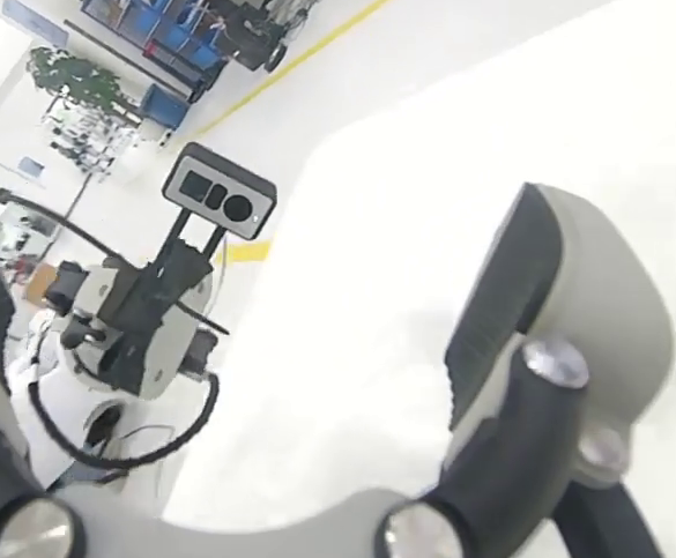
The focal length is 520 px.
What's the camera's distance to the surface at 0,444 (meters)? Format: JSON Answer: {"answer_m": 0.070}
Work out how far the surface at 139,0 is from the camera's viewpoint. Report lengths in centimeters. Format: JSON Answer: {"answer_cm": 425.0}
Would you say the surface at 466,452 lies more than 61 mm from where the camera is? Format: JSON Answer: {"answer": true}
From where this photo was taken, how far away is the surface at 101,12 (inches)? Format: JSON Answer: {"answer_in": 170.5}
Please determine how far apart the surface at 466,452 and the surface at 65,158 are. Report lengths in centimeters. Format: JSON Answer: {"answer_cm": 703.1}
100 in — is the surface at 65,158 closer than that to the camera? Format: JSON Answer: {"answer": false}
